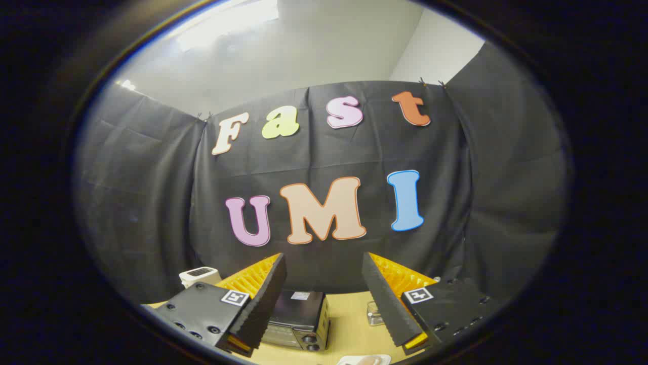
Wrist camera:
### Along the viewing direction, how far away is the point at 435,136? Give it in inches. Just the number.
27.9

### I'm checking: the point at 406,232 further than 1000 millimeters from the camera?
No.

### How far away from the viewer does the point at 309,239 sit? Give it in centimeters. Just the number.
71.2

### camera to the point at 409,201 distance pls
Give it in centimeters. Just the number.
68.5

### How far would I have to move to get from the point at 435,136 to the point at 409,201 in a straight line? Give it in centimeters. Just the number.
44.3

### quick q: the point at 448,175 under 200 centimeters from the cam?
Yes.

